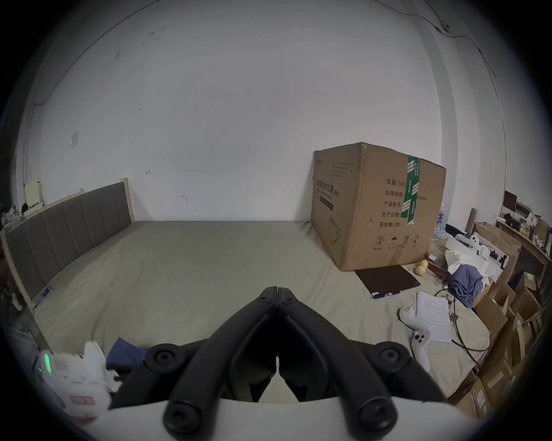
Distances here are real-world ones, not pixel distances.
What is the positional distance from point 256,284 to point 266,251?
23.5 centimetres

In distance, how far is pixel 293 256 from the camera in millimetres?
717

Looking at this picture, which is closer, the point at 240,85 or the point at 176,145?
the point at 240,85

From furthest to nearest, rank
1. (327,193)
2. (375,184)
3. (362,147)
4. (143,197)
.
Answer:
(143,197) > (327,193) > (375,184) > (362,147)

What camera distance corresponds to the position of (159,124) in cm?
87.0

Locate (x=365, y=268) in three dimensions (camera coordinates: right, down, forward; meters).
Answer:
(0.381, 0.201, 0.613)

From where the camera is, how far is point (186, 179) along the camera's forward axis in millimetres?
1036

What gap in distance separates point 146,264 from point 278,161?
3.157 ft

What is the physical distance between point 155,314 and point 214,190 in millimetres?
881

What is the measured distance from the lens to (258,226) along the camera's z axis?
1043mm

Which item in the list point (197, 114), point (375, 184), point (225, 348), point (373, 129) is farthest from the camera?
point (373, 129)

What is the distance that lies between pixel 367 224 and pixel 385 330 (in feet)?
1.21

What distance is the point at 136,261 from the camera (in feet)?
1.87

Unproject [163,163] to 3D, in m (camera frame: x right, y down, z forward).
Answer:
(-0.827, -0.421, 0.979)

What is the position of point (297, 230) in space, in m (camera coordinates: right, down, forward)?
(0.134, 0.062, 0.997)

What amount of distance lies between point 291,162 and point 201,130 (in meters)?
0.65

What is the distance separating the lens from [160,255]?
64.8 centimetres

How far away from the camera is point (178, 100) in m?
0.82

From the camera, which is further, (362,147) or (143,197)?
(143,197)

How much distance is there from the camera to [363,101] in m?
0.88

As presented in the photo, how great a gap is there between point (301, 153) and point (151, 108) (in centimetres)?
120.2

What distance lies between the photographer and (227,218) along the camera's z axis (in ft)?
3.78

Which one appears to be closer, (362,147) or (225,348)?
(225,348)
